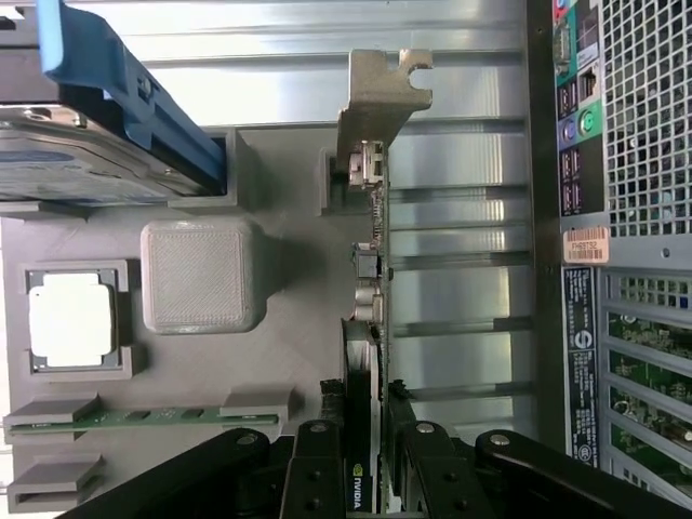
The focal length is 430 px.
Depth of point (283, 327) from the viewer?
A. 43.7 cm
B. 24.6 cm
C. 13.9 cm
B. 24.6 cm

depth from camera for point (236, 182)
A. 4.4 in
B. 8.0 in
B. 8.0 in

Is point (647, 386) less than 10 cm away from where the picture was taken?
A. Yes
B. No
B. No

